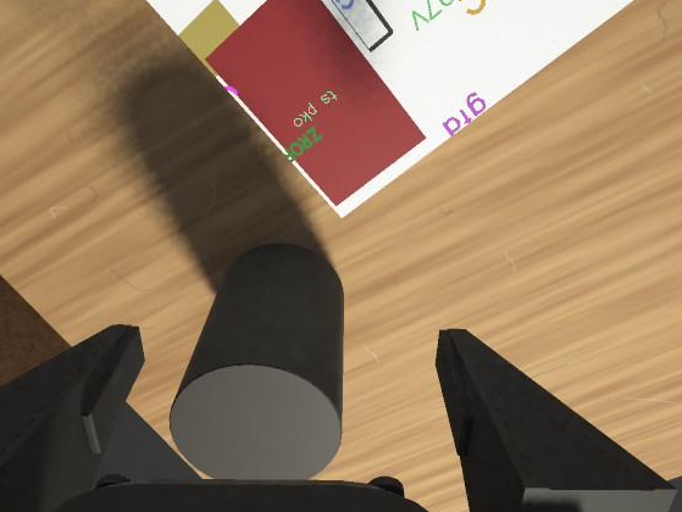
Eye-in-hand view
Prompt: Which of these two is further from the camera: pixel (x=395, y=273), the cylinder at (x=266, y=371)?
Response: pixel (x=395, y=273)

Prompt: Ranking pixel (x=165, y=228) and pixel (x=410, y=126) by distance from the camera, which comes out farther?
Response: pixel (x=165, y=228)

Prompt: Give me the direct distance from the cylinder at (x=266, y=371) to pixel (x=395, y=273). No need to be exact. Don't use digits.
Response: seventy-nine millimetres

